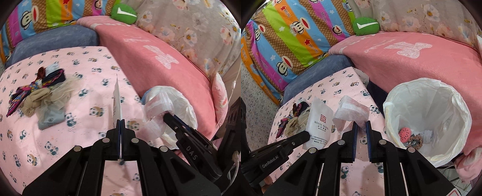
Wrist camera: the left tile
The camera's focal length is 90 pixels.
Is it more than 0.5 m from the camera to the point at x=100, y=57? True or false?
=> false
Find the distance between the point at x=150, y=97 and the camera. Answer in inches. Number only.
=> 11.4
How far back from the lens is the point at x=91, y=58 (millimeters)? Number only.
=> 356
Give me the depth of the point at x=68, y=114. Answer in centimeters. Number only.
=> 20.5
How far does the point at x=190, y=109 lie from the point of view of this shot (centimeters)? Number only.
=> 33.2
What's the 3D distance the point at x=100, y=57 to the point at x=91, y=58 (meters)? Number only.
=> 0.043
